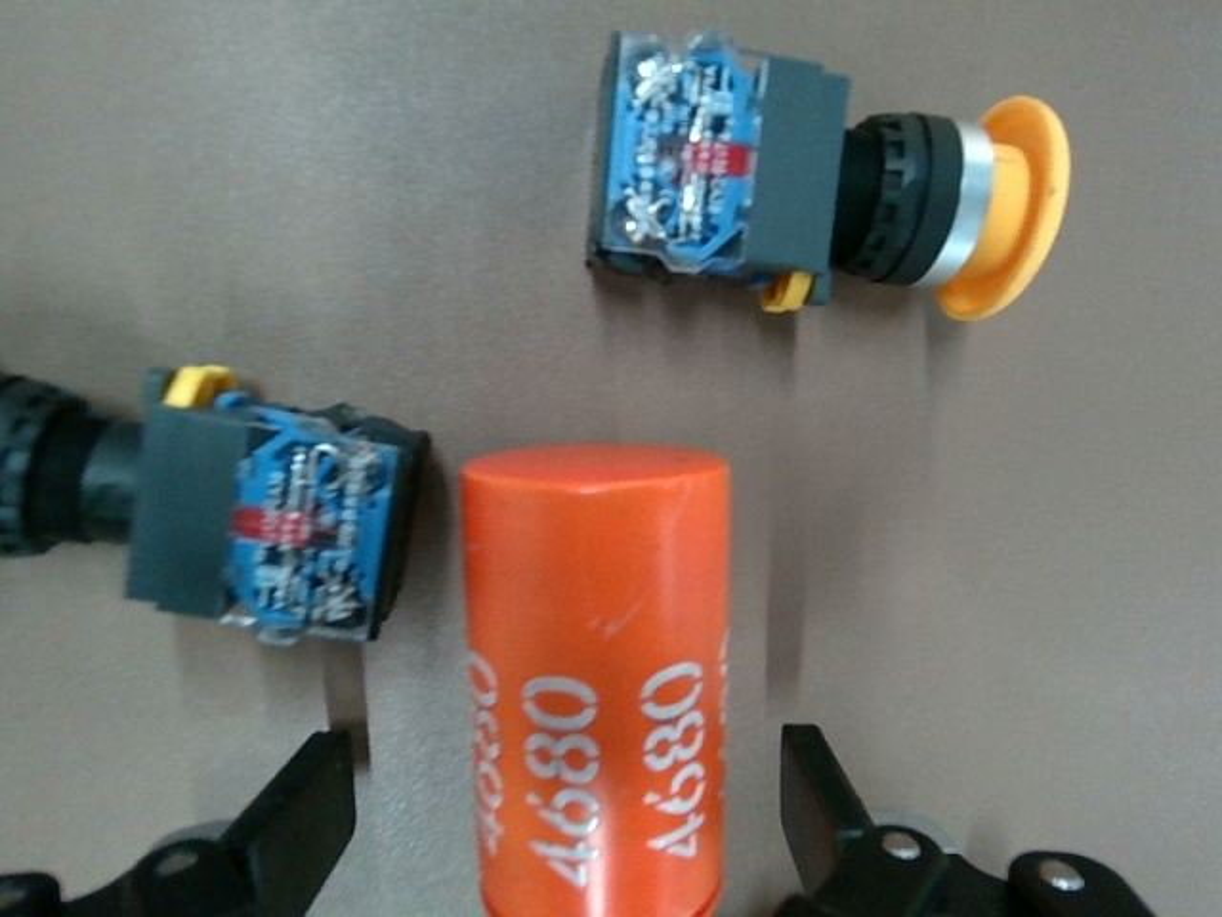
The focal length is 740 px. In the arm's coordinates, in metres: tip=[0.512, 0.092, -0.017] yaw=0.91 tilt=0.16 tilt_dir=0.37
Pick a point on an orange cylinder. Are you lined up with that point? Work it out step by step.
Orange cylinder: at (596, 543)
Where the gripper would land: (570, 746)
Error right in the picture ≈ 0.002 m
Error up in the picture ≈ 0.060 m
Picture right, in the arm's axes = (cos(yaw), sin(yaw)) = (cos(0.91), sin(0.91)) = (0.614, 0.790)
Picture up, in the arm's axes = (-sin(yaw), cos(yaw)) = (-0.790, 0.614)
Move = error right × picture right + error up × picture up = 0.002 × (0.614, 0.790) + 0.060 × (-0.790, 0.614) = (-0.046, 0.038) m
New position = tip + move = (0.512, 0.092) + (-0.046, 0.038) = (0.466, 0.130) m
Length of the move = √((-0.046)² + 0.038²) = 0.060 m
Lined up (within 0.02 m)? 0.060 ≥ 0.02, so no
